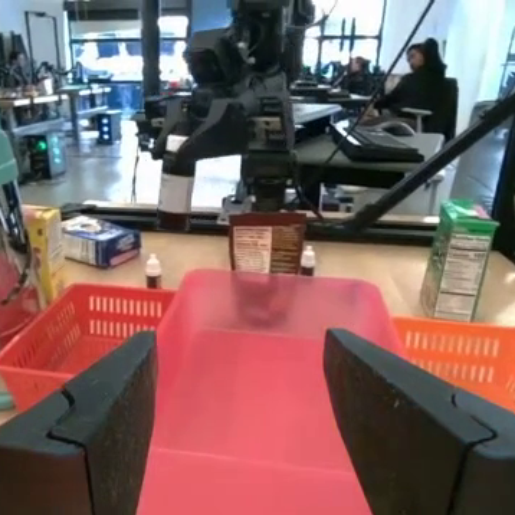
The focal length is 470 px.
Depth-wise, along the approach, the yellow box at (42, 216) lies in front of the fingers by 35.7 centimeters.
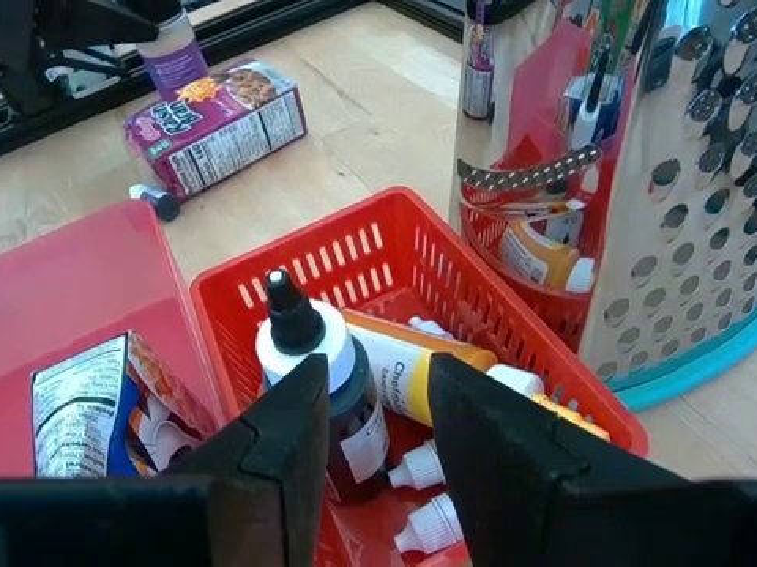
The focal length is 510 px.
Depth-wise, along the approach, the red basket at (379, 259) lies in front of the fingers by 14.5 centimeters.
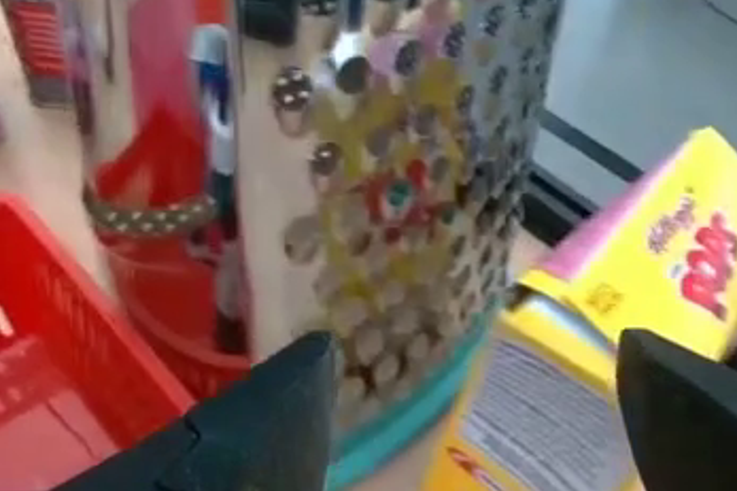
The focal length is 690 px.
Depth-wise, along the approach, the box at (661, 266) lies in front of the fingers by 2.1 centimeters.
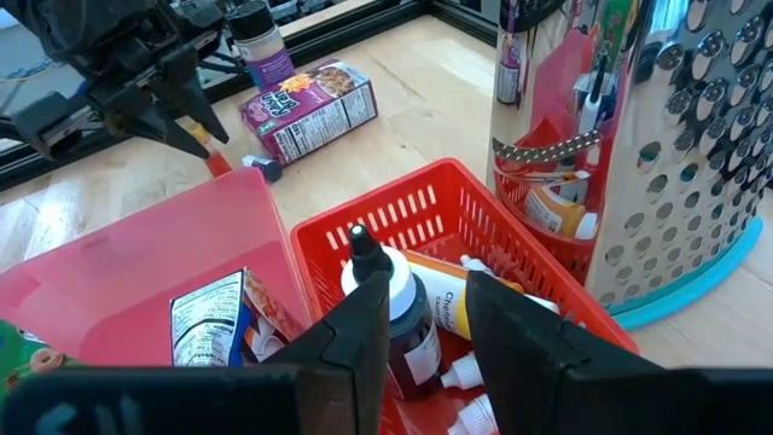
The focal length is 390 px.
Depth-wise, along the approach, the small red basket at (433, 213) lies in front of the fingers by 14.5 centimeters.
